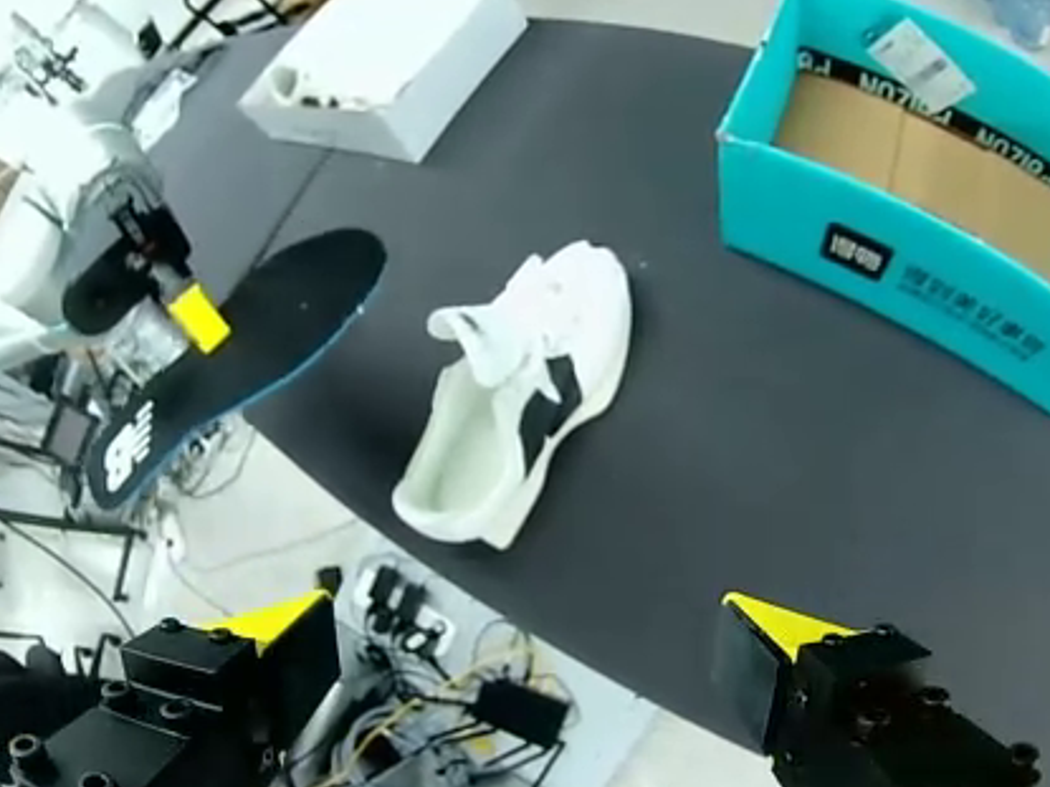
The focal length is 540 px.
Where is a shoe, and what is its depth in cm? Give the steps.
Pixel: (540, 368)
Opposite edges: (486, 542), (543, 262)
Size in pixels = sqrt((543 - 486)^2 + (542 - 262)^2) = 286 px
Real size ≈ 24.2 cm
Depth = focal length * real size / size in pixels = 540 * 24.2 / 286 = 45.7 cm
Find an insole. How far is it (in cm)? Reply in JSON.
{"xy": [299, 299], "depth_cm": 31.5}
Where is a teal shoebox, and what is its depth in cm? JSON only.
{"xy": [907, 165], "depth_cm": 41.9}
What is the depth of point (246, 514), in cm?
155.3
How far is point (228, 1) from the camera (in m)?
3.265
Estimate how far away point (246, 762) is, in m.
0.064
